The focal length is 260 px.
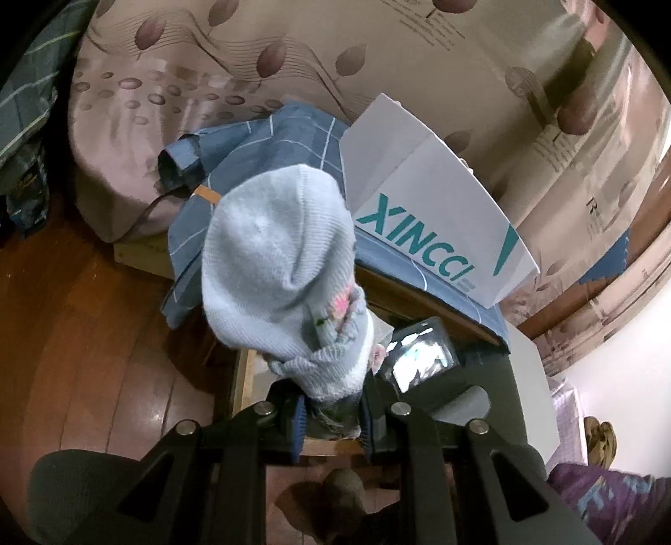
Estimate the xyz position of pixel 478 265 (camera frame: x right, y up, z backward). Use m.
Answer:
(0.183, 0.030, -0.280)

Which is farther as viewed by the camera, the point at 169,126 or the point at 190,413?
the point at 190,413

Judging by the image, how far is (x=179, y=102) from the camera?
0.324 m

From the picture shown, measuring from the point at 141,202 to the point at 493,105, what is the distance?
2.455 ft

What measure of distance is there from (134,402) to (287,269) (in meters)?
0.561

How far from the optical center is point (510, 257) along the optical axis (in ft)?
0.867

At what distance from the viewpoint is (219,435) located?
0.066m

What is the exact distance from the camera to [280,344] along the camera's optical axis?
8.2cm

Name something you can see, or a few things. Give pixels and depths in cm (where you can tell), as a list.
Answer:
- white XINCCI box (440,218): 23.0 cm
- blue checked cloth (294,143): 27.1 cm
- pale blue knitted garment (277,260): 7.2 cm
- small lit screen (420,361): 21.7 cm
- leaf-pattern sheet (168,84)
- open wooden drawer (245,377): 25.9 cm

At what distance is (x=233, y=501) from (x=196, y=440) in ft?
0.088

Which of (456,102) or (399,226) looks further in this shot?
(456,102)

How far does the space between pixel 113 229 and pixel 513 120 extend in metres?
0.915

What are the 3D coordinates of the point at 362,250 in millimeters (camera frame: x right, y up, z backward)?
(27, 33, -216)

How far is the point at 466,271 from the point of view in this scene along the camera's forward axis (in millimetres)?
292

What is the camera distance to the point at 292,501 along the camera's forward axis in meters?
0.458

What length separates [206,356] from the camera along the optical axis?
514 millimetres

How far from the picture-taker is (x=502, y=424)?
0.365 meters

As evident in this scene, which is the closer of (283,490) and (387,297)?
(387,297)
